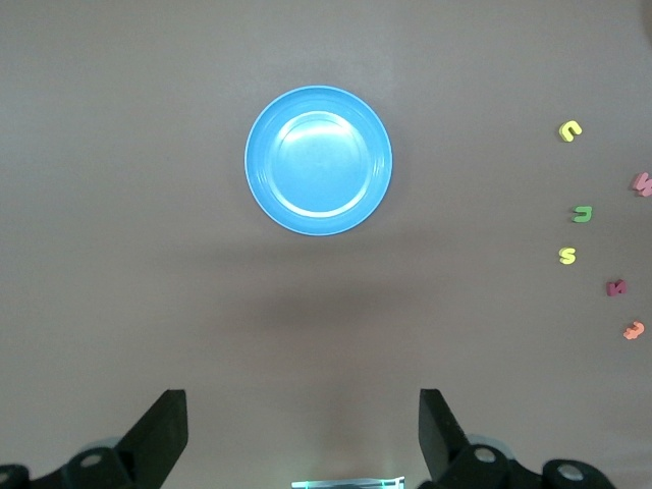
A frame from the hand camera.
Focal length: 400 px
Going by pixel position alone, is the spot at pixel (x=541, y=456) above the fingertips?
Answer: No.
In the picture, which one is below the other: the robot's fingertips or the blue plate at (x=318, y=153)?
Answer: The robot's fingertips.
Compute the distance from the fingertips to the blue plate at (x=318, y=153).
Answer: Roughly 426 mm.
